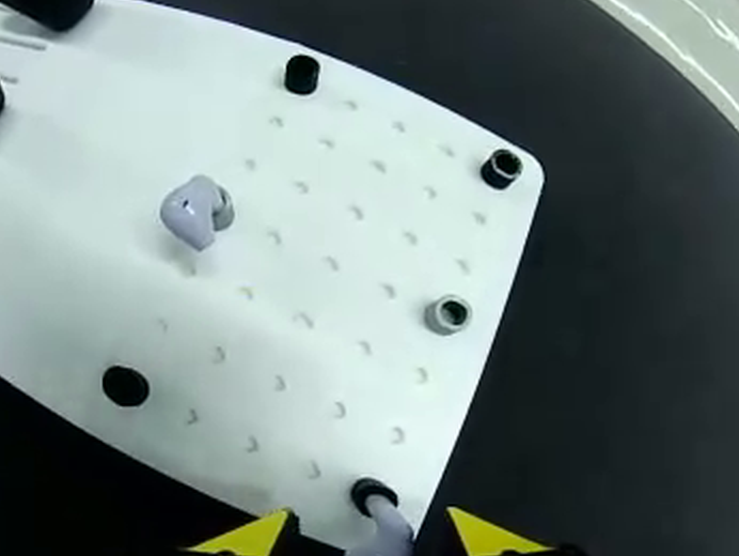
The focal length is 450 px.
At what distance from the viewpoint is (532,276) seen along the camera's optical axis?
0.164 meters

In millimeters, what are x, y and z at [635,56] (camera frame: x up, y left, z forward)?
(150, -164, 228)

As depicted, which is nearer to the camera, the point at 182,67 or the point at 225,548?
the point at 225,548

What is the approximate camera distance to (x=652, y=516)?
15.1cm

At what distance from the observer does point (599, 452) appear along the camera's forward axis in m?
0.152

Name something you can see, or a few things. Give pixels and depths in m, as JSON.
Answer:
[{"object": "small black socket", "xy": [368, 492], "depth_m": 0.119}, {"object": "lilac earbud", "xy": [383, 548], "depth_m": 0.095}]

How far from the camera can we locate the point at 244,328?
0.438 feet

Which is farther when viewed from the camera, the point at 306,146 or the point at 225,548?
the point at 306,146

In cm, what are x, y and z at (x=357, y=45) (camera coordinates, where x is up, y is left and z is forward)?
(10.1, 0.6, 17.7)

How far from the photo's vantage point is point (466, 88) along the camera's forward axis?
0.598 ft

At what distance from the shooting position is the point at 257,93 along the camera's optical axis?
15.5 centimetres

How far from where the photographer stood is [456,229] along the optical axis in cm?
15.7

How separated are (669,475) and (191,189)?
21.7cm

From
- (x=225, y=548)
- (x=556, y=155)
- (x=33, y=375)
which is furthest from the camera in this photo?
(x=556, y=155)

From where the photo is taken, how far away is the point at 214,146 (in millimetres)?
147

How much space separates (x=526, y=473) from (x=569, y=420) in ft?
0.088

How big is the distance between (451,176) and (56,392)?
0.155m

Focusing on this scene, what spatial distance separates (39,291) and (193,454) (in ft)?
0.251
